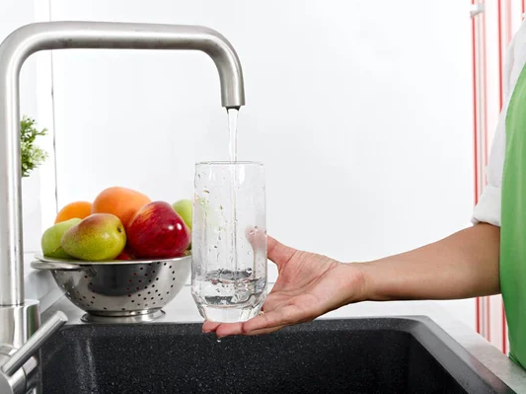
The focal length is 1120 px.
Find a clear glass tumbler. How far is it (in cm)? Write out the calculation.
Pixel: (229, 240)
Edges: (229, 163), (229, 321)
Size in the image = 321 - 163 = 158 px
True size ≈ 15.1 cm
Depth = focal length * true size / size in the image = 1120 * 15.1 / 158 = 107.0 cm
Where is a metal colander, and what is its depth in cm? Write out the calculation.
Pixel: (119, 285)
Edges: (31, 264), (181, 287)
Size in the image = sqrt((181 - 31)^2 + (287 - 264)^2) = 152 px
True size ≈ 19.0 cm
Depth = focal length * true size / size in the image = 1120 * 19.0 / 152 = 140.0 cm
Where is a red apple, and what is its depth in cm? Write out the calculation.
Pixel: (157, 232)
Edges: (125, 228), (189, 236)
Size in the image = sqrt((189 - 125)^2 + (236 - 228)^2) = 64 px
True size ≈ 8.0 cm
Depth = focal length * true size / size in the image = 1120 * 8.0 / 64 = 140.0 cm
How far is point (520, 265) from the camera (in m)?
1.27
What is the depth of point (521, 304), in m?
1.28
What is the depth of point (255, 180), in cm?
107.3
